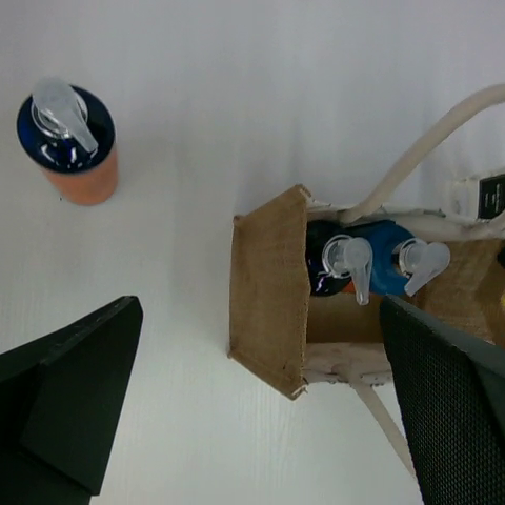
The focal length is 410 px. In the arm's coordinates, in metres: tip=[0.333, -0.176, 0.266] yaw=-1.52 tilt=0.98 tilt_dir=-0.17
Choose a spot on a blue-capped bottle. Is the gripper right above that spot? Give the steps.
Blue-capped bottle: pixel (64, 123)
Spot straight below the gripper: (172, 292)
Error right in the picture ≈ -0.077 m
Error up in the picture ≈ 0.089 m
Picture right, in the arm's axes = (cos(yaw), sin(yaw)) = (cos(-1.52), sin(-1.52)) = (0.051, -0.999)
Picture up, in the arm's axes = (-sin(yaw), cos(yaw)) = (0.999, 0.051)
Move = error right * picture right + error up * picture up = -0.077 * (0.051, -0.999) + 0.089 * (0.999, 0.051) = (0.085, 0.081) m
New position = tip + move = (0.333, -0.176) + (0.085, 0.081) = (0.418, -0.095) m
Length of the move = sqrt(0.085^2 + 0.081^2) = 0.117 m
Lined up (within 0.02 m)? 0.117 >= 0.02, so no
